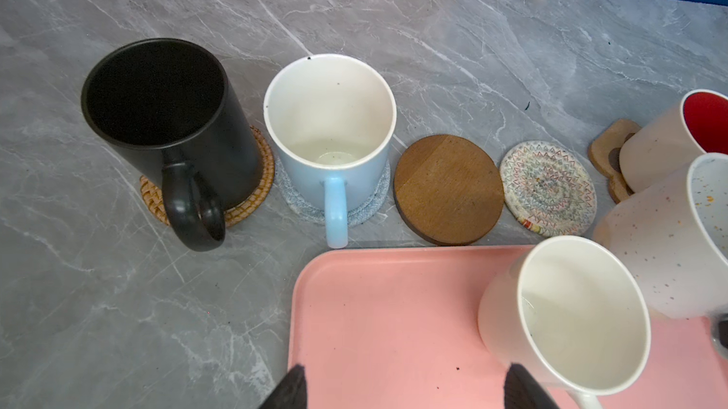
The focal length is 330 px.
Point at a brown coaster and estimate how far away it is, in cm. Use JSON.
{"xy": [446, 177], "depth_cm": 31.6}
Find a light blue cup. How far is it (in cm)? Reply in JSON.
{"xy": [330, 106], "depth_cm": 25.8}
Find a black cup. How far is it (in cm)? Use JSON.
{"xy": [160, 105], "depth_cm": 24.5}
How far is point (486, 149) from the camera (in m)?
0.351
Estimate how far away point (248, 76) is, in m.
0.339
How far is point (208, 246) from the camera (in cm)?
22.1
